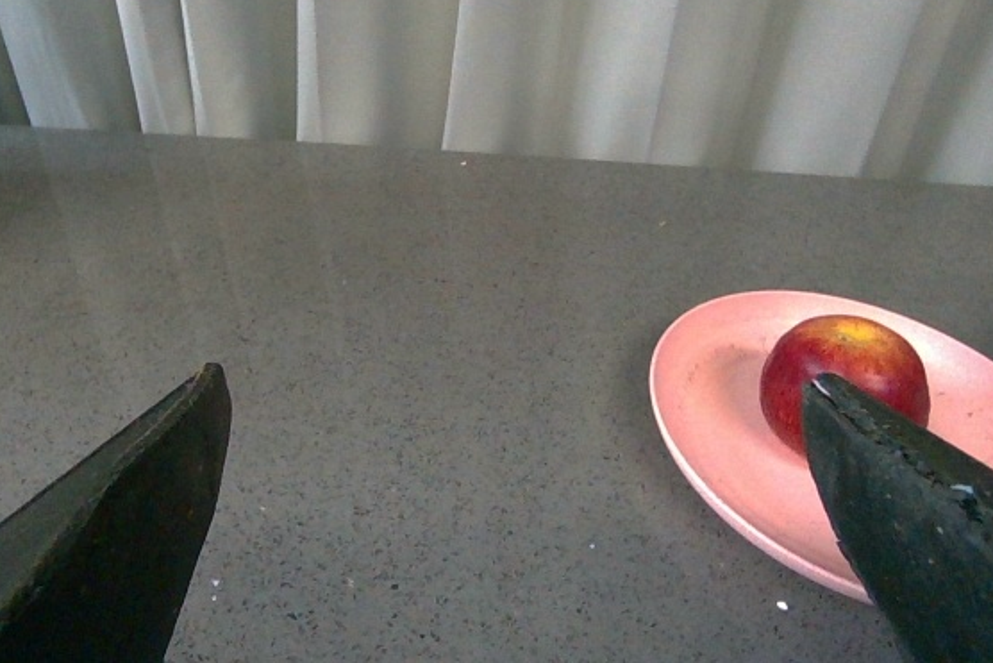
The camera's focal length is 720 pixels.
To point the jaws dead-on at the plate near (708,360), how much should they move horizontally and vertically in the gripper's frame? 161 millimetres right; 223 millimetres down
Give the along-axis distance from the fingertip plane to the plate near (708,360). 281 millimetres
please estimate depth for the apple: 363 millimetres
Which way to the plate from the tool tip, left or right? right
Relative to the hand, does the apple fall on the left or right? right
